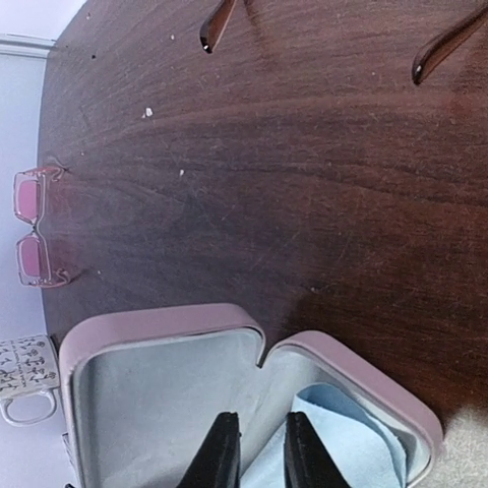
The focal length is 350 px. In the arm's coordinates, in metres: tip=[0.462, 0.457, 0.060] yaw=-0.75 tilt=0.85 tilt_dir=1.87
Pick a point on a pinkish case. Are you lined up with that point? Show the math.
Pinkish case: at (150, 375)
Spot straight below the gripper: (306, 401)
Error right in the picture ≈ -0.032 m
Error up in the picture ≈ 0.012 m
Picture right, in the arm's axes = (cos(yaw), sin(yaw)) = (cos(-0.75), sin(-0.75)) = (0.732, -0.682)
Picture up, in the arm's axes = (-sin(yaw), cos(yaw)) = (0.682, 0.732)
Move = error right · picture right + error up · picture up = -0.032 · (0.732, -0.682) + 0.012 · (0.682, 0.732) = (-0.015, 0.031) m
New position = tip + move = (0.462, 0.457) + (-0.015, 0.031) = (0.447, 0.488) m
Length of the move = √((-0.015)² + 0.031²) = 0.034 m
Lined up (within 0.02 m)? 0.034 ≥ 0.02, so no
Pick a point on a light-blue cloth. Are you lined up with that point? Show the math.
Light-blue cloth: at (367, 452)
Spot straight below the gripper: (306, 401)
Error right in the picture ≈ 0.023 m
Error up in the picture ≈ -0.016 m
Picture right, in the arm's axes = (cos(yaw), sin(yaw)) = (cos(-0.75), sin(-0.75)) = (0.732, -0.682)
Picture up, in the arm's axes = (-sin(yaw), cos(yaw)) = (0.682, 0.732)
Move = error right · picture right + error up · picture up = 0.023 · (0.732, -0.682) + (-0.016) · (0.682, 0.732) = (0.006, -0.027) m
New position = tip + move = (0.462, 0.457) + (0.006, -0.027) = (0.468, 0.430) m
Length of the move = √(0.006² + (-0.027)²) = 0.028 m
Lined up (within 0.02 m)? 0.028 ≥ 0.02, so no
